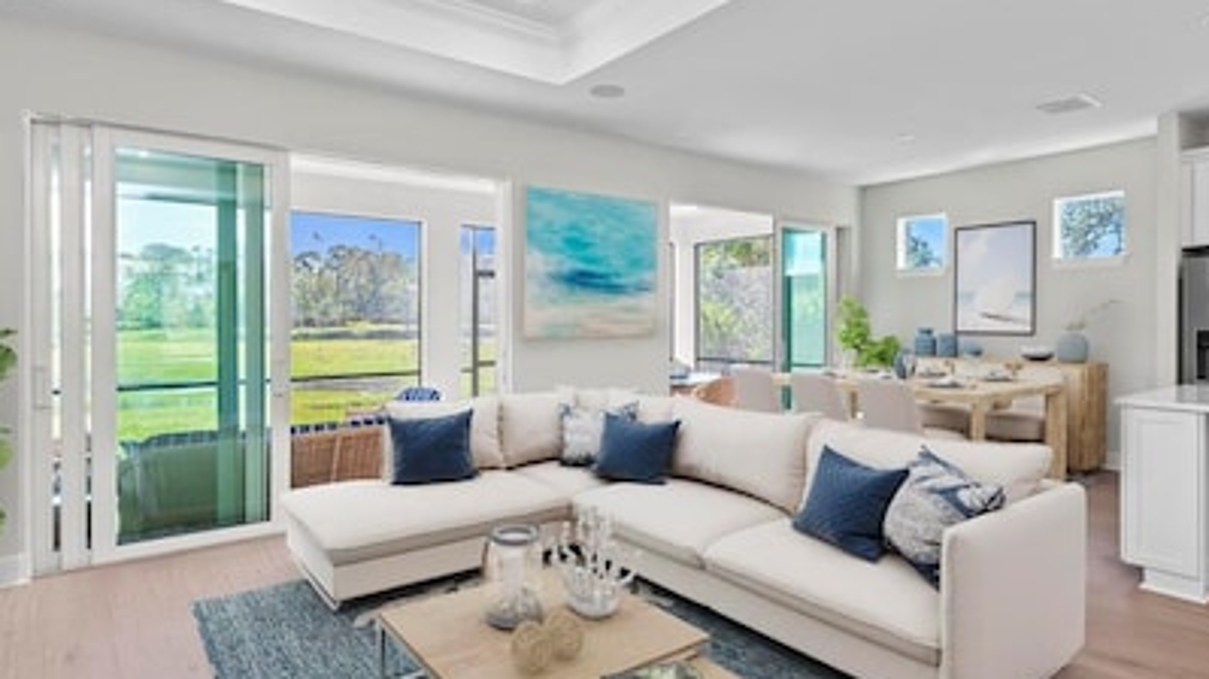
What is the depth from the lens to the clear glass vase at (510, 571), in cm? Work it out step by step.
Edge pixels: (509, 525), (512, 630)
Physical size parallel to the image plane ≈ 33.9 cm
Size in the image = √((512 - 509)² + (630 - 525)²) = 105 px
Focal length ≈ 750 px
Distance = focal length · physical size / size in the image = 750 · 33.9 / 105 = 242.1 cm
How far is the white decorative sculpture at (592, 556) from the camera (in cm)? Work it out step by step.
Edge pixels: (575, 510), (619, 610)
Physical size parallel to the image plane ≈ 34.9 cm
Size in the image = √((619 - 575)² + (610 - 510)²) = 109 px
Distance = focal length · physical size / size in the image = 750 · 34.9 / 109 = 240.1 cm
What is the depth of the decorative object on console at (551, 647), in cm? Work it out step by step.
Edge pixels: (512, 659), (584, 625)
Physical size parallel to the image plane ≈ 21.6 cm
Size in the image = √((584 - 512)² + (659 - 625)²) = 80 px
Distance = focal length · physical size / size in the image = 750 · 21.6 / 80 = 202.5 cm
